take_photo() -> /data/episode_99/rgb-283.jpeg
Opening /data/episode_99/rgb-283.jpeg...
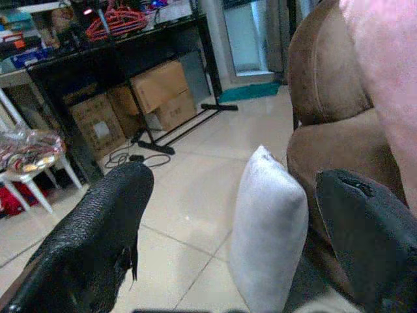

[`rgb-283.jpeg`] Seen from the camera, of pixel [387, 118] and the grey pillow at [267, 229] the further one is the grey pillow at [267, 229].
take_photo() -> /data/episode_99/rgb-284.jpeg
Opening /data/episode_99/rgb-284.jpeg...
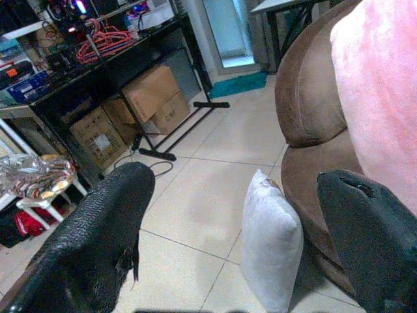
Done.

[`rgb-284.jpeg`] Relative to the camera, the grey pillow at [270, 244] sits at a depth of 697 millimetres.
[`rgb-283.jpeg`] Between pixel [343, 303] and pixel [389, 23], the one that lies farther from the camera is pixel [343, 303].
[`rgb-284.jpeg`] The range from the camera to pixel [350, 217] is 78 millimetres.
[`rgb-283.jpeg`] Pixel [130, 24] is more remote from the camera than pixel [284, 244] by 815 millimetres.
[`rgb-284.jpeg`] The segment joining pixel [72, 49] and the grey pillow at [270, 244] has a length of 1467 millimetres.
